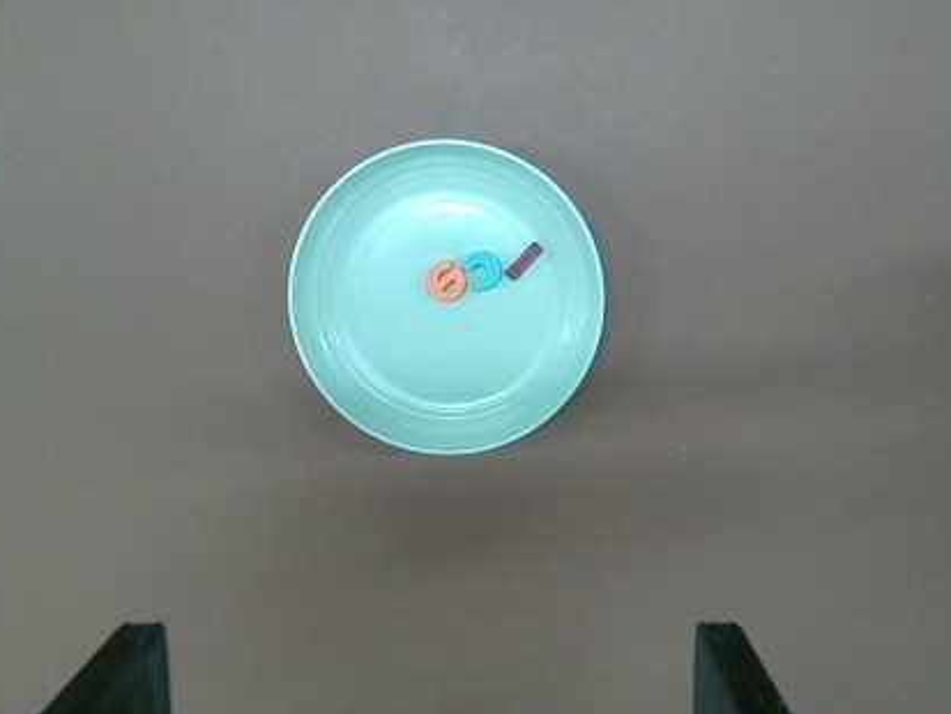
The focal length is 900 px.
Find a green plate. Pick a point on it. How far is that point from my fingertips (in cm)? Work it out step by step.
Where the fingertips would meet: at (434, 642), depth ~ 16.4 cm
Green plate: at (454, 376), depth ~ 57.8 cm
Ahead = object depth - fingertip depth = 57.8 - 16.4 = 41.4 cm
Right of the fingertips ~ -1.3 cm
Down from the fingertips ~ -1.6 cm
Straight-line distance = sqrt(ahead**2 + right**2 + down**2) = sqrt(41.4**2 + (-1.3)**2 + (-1.6)**2) = 41.5 cm
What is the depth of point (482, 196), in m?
0.56
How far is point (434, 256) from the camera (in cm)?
57.0
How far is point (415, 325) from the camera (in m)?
0.57
